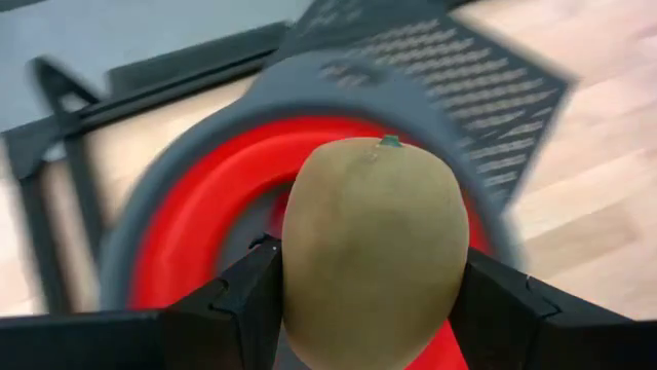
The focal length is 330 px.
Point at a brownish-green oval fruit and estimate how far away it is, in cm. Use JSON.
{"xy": [375, 224], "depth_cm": 7.4}
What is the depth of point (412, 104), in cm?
16.9
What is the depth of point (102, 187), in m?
0.374
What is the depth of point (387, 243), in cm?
7.5
